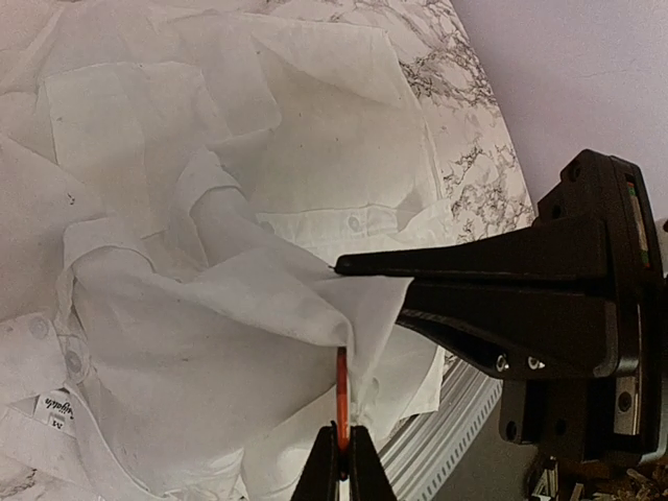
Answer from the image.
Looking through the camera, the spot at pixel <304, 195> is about 28.0 centimetres away.
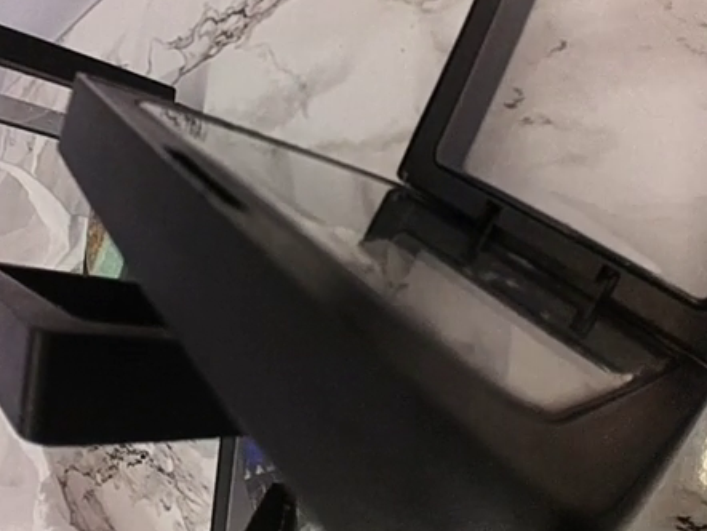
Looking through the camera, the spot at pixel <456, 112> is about 10.0 centimetres away.
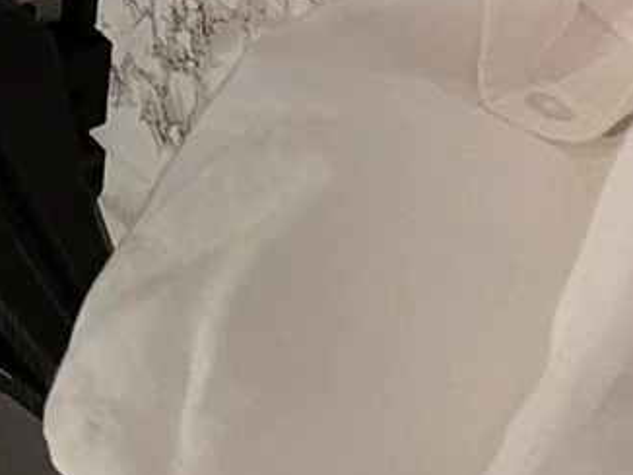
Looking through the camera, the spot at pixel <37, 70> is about 11.0 centimetres away.
